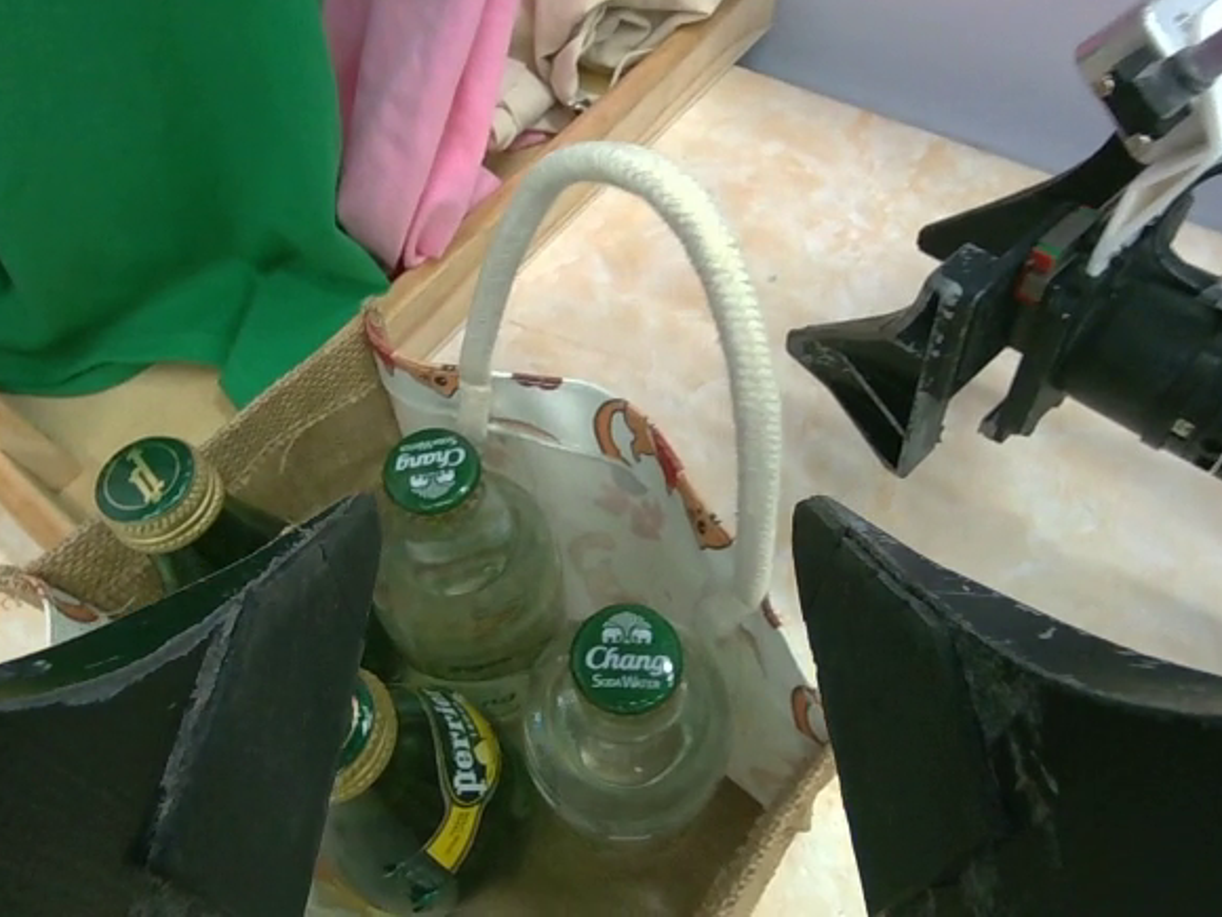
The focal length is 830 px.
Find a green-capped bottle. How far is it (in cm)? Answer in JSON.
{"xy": [628, 732], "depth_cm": 20.2}
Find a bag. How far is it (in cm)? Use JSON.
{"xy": [639, 536], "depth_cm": 29.3}
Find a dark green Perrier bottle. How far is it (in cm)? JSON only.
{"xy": [161, 496], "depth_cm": 20.0}
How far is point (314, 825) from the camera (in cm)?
11.6
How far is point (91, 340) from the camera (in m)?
0.43
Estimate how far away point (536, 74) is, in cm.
52.8
